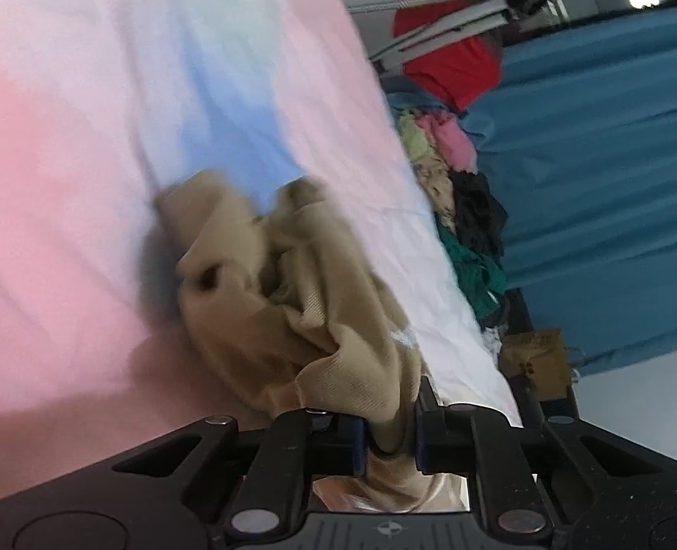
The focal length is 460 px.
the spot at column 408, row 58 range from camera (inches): 49
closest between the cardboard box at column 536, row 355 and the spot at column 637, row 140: spot at column 637, row 140
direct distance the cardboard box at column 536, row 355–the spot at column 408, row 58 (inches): 50
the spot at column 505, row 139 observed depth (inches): 62
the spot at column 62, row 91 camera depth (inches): 7
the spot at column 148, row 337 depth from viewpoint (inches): 8
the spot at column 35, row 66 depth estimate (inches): 6
